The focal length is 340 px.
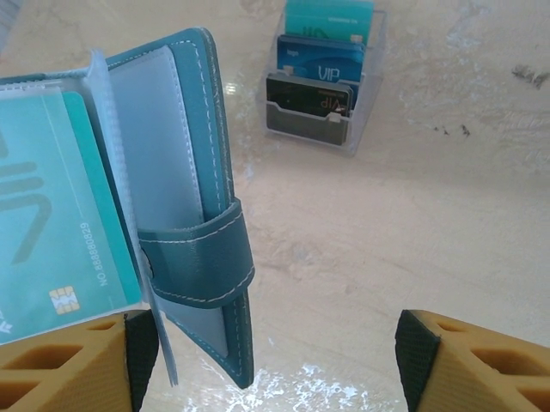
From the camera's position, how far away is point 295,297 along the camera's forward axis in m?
0.325

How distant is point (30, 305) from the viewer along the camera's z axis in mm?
126

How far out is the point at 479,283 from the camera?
27.9 centimetres

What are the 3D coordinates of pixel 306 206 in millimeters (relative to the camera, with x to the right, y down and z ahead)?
(34, 3, 344)

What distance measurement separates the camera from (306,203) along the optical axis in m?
0.344

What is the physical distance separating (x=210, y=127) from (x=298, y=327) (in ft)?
0.887

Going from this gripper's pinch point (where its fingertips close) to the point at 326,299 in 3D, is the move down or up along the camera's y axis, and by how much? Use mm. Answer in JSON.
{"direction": "down", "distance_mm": 55}

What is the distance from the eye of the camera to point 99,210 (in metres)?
0.126

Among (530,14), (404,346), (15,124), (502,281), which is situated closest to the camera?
(404,346)

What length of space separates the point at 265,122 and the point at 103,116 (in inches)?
11.25

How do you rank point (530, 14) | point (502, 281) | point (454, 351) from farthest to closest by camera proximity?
1. point (530, 14)
2. point (502, 281)
3. point (454, 351)

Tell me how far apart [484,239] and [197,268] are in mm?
281

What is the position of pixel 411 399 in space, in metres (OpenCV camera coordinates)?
(0.036, 0.050, 0.086)

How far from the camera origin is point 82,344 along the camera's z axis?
0.235 feet

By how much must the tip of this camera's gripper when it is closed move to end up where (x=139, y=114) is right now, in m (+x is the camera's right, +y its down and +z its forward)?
(-0.040, -0.060, 0.006)

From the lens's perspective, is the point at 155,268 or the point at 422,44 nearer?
the point at 155,268

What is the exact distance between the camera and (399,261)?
30.3 cm

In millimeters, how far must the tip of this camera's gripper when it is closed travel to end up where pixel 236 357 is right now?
19

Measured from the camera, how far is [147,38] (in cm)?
48.3

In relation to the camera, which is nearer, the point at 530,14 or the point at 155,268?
the point at 155,268

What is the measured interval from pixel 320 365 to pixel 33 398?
0.284m

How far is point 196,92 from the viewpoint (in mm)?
84

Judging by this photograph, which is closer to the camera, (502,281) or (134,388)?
(134,388)

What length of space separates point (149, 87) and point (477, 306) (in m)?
0.296

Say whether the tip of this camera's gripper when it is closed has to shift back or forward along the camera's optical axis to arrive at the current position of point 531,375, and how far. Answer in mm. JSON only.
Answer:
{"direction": "back", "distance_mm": 32}

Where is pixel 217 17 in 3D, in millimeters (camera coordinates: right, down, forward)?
(-73, -249, 449)
